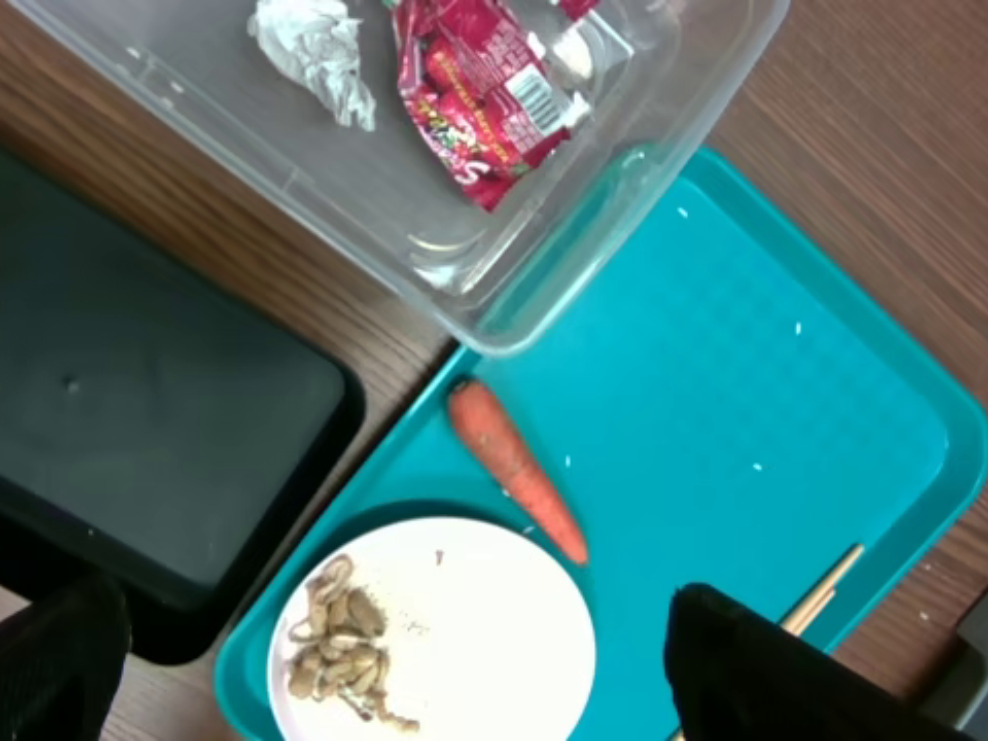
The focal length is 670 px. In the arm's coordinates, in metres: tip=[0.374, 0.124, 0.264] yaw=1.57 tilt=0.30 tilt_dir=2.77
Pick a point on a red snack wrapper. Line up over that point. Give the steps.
Red snack wrapper: pixel (486, 106)
Spot straight below the gripper: (342, 344)
Gap right in the picture ~ 0.068 m
Gap up in the picture ~ 0.118 m
Picture right, in the arm's axes = (cos(yaw), sin(yaw)) = (cos(1.57), sin(1.57)) = (0.001, 1.000)
Picture up, in the arm's axes = (-sin(yaw), cos(yaw)) = (-1.000, 0.001)
Move = gap right * picture right + gap up * picture up = 0.068 * (0.001, 1.000) + 0.118 * (-1.000, 0.001) = (-0.118, 0.068) m
Target = tip + move = (0.374, 0.124) + (-0.118, 0.068) = (0.256, 0.192) m
Length of the move = sqrt((-0.118)**2 + 0.068**2) = 0.136 m
Lined up to begin with (within 0.02 m)? 0.136 >= 0.02, so no
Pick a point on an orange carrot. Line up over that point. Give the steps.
Orange carrot: pixel (482, 422)
Spot straight below the gripper: (342, 344)
Gap right in the picture ~ 0.071 m
Gap up in the picture ~ -0.036 m
Picture right, in the arm's axes = (cos(yaw), sin(yaw)) = (cos(1.57), sin(1.57)) = (0.001, 1.000)
Picture up, in the arm's axes = (-sin(yaw), cos(yaw)) = (-1.000, 0.001)
Move = gap right * picture right + gap up * picture up = 0.071 * (0.001, 1.000) + (-0.036) * (-1.000, 0.001) = (0.036, 0.071) m
Target = tip + move = (0.374, 0.124) + (0.036, 0.071) = (0.410, 0.195) m
Length of the move = sqrt(0.036**2 + 0.071**2) = 0.080 m
Lined up to begin with (within 0.02 m)? 0.080 >= 0.02, so no
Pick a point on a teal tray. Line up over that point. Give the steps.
Teal tray: pixel (756, 435)
Spot straight below the gripper: (342, 344)
Gap right in the picture ~ 0.240 m
Gap up in the picture ~ -0.053 m
Picture right, in the arm's axes = (cos(yaw), sin(yaw)) = (cos(1.57), sin(1.57)) = (0.001, 1.000)
Picture up, in the arm's axes = (-sin(yaw), cos(yaw)) = (-1.000, 0.001)
Move = gap right * picture right + gap up * picture up = 0.240 * (0.001, 1.000) + (-0.053) * (-1.000, 0.001) = (0.053, 0.240) m
Target = tip + move = (0.374, 0.124) + (0.053, 0.240) = (0.427, 0.364) m
Length of the move = sqrt(0.053**2 + 0.240**2) = 0.246 m
Lined up to begin with (within 0.02 m)? 0.246 >= 0.02, so no
